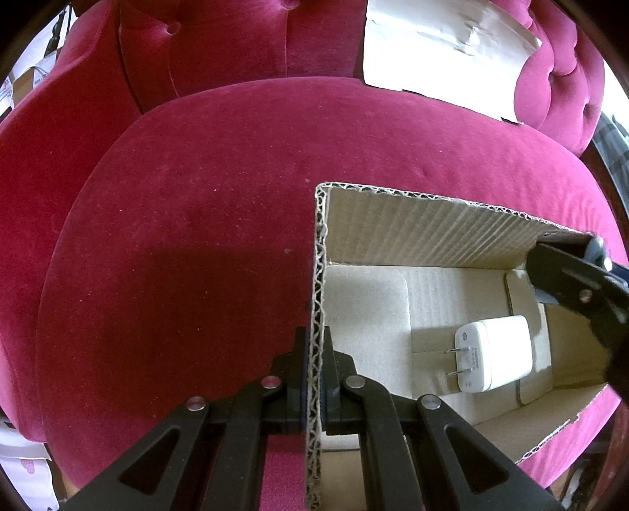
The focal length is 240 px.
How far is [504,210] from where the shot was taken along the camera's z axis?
0.090 metres

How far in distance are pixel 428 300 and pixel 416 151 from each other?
0.481ft

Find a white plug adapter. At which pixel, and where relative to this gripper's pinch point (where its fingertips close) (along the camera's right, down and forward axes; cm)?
(495, 352), offset (10.5, 1.1, -3.0)

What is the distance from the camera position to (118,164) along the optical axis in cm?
20.9

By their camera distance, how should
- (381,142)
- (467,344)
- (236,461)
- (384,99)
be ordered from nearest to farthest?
(236,461) < (467,344) < (381,142) < (384,99)

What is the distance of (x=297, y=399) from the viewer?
71 millimetres

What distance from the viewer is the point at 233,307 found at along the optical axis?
0.141m

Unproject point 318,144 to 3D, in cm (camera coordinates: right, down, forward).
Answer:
(0.8, -11.6, 19.7)

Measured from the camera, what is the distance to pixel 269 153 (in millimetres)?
193

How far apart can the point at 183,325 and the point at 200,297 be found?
0.84 inches

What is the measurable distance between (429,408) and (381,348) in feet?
0.222

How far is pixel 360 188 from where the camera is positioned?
0.091m

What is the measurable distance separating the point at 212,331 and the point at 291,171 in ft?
0.440

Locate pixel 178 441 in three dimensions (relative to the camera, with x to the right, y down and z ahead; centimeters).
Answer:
(-3.8, 4.8, 4.9)

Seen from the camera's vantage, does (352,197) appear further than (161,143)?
No

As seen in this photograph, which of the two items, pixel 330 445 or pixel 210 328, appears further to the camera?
pixel 210 328

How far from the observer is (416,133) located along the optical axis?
0.207m

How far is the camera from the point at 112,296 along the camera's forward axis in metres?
0.144

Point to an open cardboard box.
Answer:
[433, 232]
